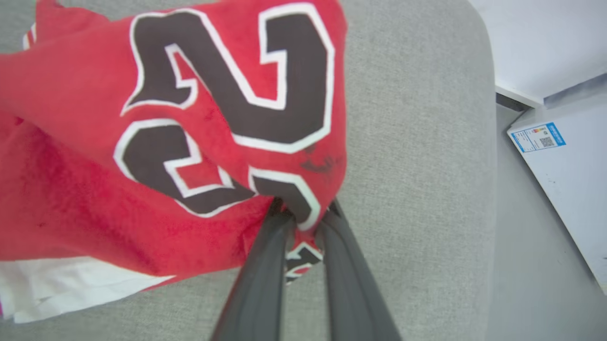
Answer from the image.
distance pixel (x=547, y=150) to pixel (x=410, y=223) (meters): 0.74
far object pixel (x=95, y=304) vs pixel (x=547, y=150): pixel (x=547, y=150)
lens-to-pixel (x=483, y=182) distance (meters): 0.21
